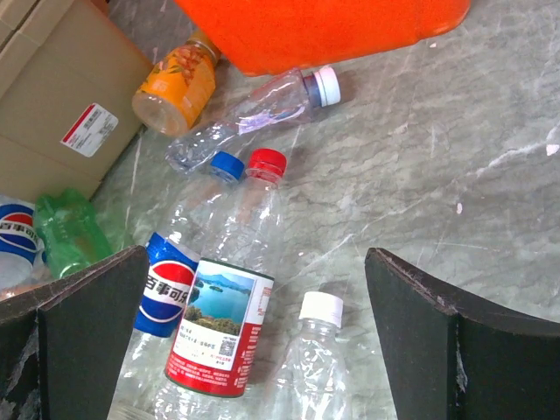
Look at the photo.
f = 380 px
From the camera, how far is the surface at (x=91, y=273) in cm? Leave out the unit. 10.9
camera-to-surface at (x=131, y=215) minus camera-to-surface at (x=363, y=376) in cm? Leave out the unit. 14.7
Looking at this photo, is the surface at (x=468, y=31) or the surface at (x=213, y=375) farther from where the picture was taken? surface at (x=468, y=31)
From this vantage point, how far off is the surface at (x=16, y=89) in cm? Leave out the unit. 32.3
